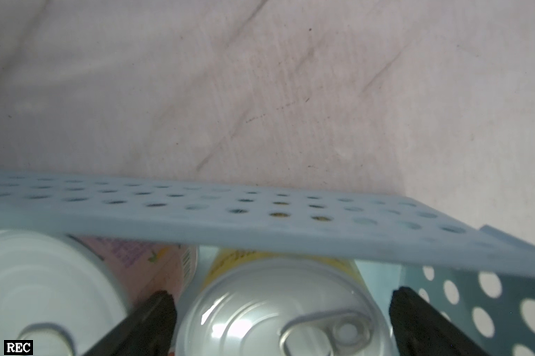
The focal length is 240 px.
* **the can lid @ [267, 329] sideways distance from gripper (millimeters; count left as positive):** 5
